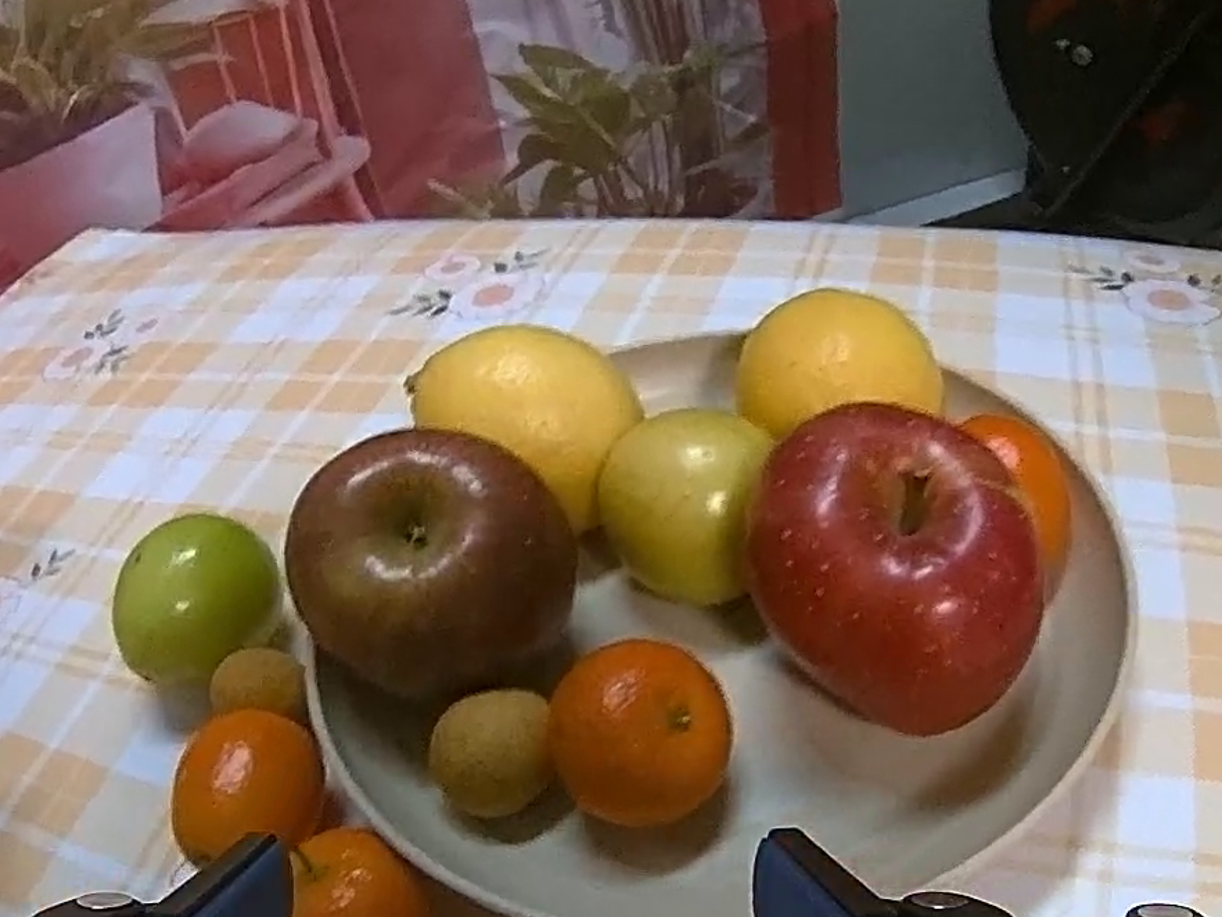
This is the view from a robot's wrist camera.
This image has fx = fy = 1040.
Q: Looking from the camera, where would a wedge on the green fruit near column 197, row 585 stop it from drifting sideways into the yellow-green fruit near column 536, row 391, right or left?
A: right
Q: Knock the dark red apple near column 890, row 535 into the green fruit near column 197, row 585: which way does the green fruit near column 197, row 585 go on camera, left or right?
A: left
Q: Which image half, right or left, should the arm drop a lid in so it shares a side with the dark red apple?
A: right
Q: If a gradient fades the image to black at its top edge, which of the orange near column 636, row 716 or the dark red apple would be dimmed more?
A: the dark red apple
